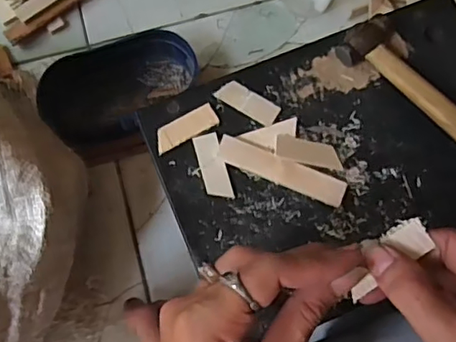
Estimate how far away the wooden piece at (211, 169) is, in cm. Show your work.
Edge pixels: (203, 134), (222, 197)
Actual size ~ 5.0 cm
Size in the image = sqrt((222 - 203)**2 + (197 - 134)**2) = 66 px
Focal length ~ 550 px
Depth = focal length * actual size / size in the image = 550 * 5.0 / 66 = 41.7 cm
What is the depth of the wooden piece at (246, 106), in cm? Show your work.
Edge pixels: (221, 87), (276, 119)
Actual size ~ 5.0 cm
Size in the image = sqrt((276 - 221)**2 + (119 - 87)**2) = 64 px
Depth = focal length * actual size / size in the image = 550 * 5.0 / 64 = 43.0 cm
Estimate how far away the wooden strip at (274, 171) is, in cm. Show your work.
Edge pixels: (219, 146), (343, 196)
Actual size ~ 10.1 cm
Size in the image = sqrt((343 - 219)**2 + (196 - 146)**2) = 134 px
Depth = focal length * actual size / size in the image = 550 * 10.1 / 134 = 41.5 cm
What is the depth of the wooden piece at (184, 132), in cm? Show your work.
Edge pixels: (157, 143), (215, 112)
Actual size ~ 5.1 cm
Size in the image = sqrt((215 - 157)**2 + (143 - 112)**2) = 66 px
Depth = focal length * actual size / size in the image = 550 * 5.1 / 66 = 42.5 cm
